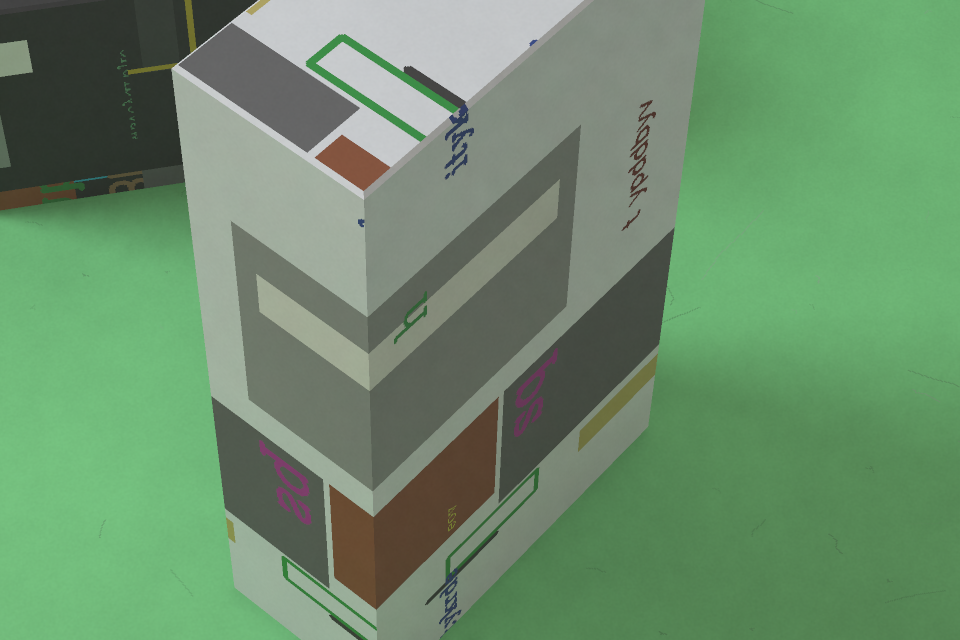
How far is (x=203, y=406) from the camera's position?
0.553 metres

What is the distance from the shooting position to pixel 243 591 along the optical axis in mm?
522

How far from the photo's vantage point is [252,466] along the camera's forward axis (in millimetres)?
474

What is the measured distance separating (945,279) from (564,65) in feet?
0.658

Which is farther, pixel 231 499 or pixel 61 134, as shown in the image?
pixel 61 134

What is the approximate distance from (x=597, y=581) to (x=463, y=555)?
41mm

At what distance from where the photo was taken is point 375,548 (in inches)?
18.10

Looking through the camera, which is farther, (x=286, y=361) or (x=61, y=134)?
(x=61, y=134)

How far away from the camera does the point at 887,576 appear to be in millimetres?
530

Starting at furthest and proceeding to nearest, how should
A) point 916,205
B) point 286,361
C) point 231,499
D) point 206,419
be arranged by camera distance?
point 916,205 > point 206,419 > point 231,499 > point 286,361

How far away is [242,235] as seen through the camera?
413 mm

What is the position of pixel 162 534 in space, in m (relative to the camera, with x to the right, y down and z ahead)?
(-0.070, 0.047, 0.533)

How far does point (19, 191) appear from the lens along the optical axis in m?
0.582

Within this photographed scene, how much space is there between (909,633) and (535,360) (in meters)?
0.113

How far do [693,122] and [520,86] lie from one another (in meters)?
0.215

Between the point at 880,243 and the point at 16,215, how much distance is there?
0.687 ft

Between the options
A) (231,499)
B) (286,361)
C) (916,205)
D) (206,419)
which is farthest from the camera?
(916,205)

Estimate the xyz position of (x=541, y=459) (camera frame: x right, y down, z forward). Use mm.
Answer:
(13, 29, 506)

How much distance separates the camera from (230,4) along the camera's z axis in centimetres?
54.7

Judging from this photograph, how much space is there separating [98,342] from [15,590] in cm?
6.8

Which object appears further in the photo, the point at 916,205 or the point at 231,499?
the point at 916,205

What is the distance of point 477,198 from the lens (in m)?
0.409

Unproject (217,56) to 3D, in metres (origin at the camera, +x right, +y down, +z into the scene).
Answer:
(-0.043, -0.043, 0.392)
